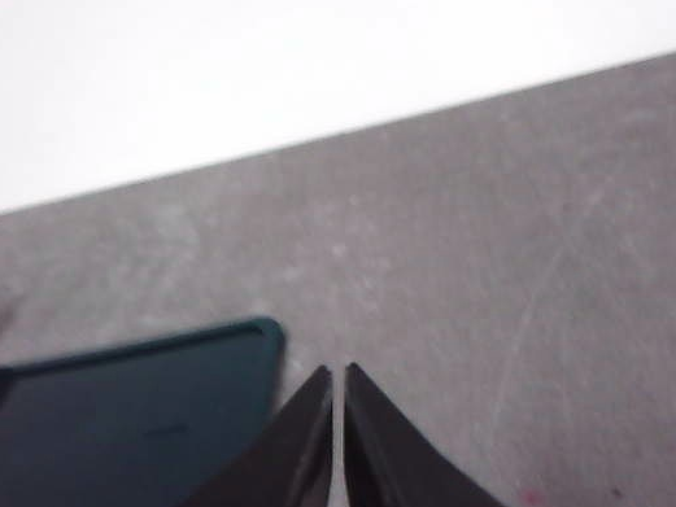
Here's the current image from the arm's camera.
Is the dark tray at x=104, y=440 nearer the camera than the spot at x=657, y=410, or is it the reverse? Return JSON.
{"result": "spot at x=657, y=410"}
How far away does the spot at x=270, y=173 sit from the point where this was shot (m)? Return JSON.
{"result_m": 0.683}
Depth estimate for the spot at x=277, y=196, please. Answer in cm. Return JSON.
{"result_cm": 62.5}
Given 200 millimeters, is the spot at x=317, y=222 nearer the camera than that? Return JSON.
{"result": false}
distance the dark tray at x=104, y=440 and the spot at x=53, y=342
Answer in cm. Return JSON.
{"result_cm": 15.2}
